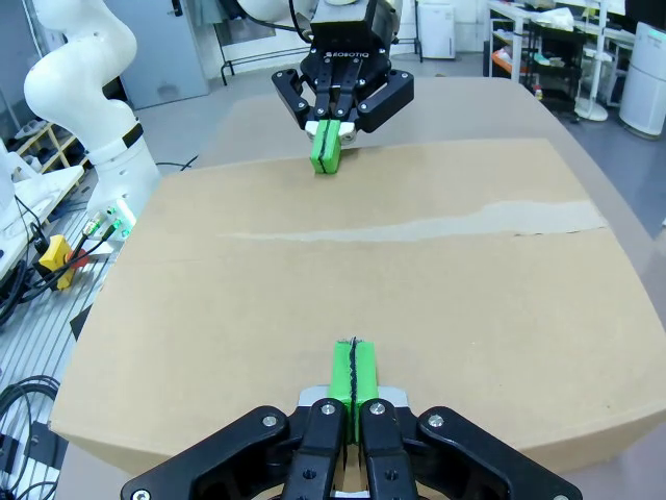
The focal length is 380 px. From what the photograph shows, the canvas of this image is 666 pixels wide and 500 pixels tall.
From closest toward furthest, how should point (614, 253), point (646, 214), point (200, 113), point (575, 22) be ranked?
point (614, 253) < point (646, 214) < point (575, 22) < point (200, 113)

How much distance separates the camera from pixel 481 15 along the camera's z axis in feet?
10.211

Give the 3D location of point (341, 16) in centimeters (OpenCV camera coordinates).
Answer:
(0.6, -20.3, 27.1)

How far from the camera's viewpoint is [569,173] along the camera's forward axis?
0.247 metres

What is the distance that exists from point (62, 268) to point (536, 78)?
9.719ft

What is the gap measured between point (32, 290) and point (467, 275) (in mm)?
767

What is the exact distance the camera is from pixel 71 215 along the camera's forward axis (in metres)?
0.795

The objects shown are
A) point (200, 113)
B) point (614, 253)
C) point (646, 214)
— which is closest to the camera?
point (614, 253)

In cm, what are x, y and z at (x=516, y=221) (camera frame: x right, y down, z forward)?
(11.5, -2.3, 21.9)

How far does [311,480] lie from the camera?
0.073 metres

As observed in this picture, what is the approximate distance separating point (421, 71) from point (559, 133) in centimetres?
301.9

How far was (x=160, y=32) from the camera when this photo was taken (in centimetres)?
292.1

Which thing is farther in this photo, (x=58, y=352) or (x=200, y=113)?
(x=200, y=113)

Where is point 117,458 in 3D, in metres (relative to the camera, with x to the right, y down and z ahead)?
(-0.123, 0.114, 0.168)

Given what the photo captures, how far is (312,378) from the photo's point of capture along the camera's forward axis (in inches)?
6.50

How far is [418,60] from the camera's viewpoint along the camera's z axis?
3291 mm

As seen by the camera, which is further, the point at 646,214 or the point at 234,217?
the point at 646,214

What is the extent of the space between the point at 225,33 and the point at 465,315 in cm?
412.3

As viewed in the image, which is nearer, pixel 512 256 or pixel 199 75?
pixel 512 256

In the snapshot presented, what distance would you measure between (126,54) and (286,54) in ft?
11.383

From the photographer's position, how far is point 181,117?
303.8 cm

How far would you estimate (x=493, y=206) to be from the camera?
0.758ft

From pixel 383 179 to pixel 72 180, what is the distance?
3.011ft
